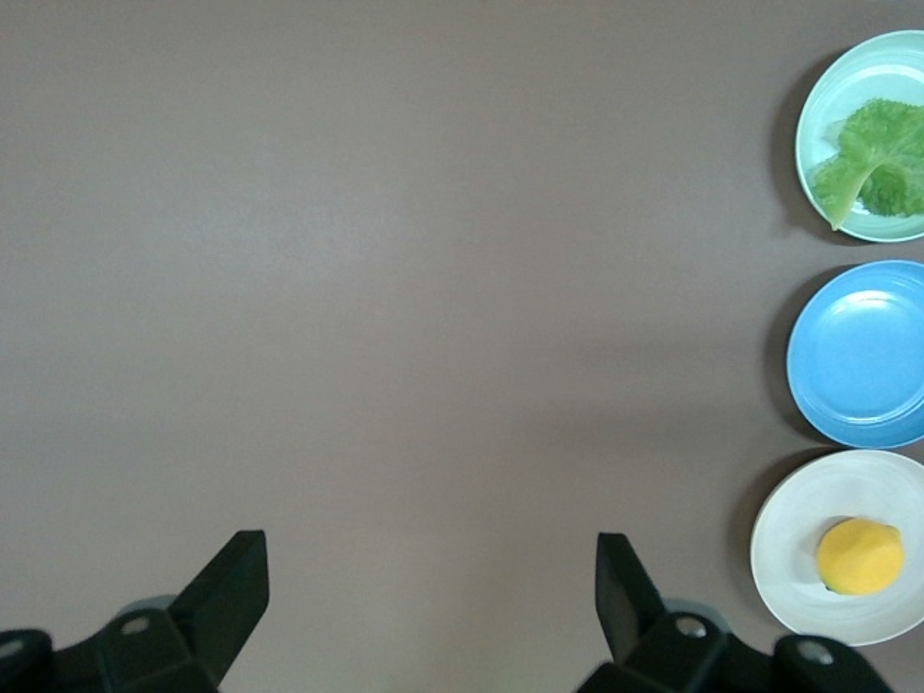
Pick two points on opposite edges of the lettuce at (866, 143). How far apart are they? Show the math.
Physical span: about 10.5 cm
Endpoints: (866, 103), (866, 210)
Span in the image = 210 - 103 = 107 px
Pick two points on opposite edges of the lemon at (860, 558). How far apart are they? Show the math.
Physical span: about 7.8 cm
Endpoints: (860, 519), (860, 595)
Span in the image = 595 - 519 = 76 px
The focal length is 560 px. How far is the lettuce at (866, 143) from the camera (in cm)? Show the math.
Depth = focal length * physical span / span in the image = 560 * 10.5 / 107 = 55.0 cm
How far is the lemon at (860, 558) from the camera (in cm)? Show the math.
Depth = focal length * physical span / span in the image = 560 * 7.8 / 76 = 57.5 cm
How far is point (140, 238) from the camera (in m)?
0.587
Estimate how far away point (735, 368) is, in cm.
60.0
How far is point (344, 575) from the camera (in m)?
0.634
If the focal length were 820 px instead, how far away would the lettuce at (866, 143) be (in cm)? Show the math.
Depth = focal length * physical span / span in the image = 820 * 10.5 / 107 = 80.5 cm
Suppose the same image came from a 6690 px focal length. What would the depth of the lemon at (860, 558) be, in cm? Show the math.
Depth = focal length * physical span / span in the image = 6690 * 7.8 / 76 = 686.6 cm
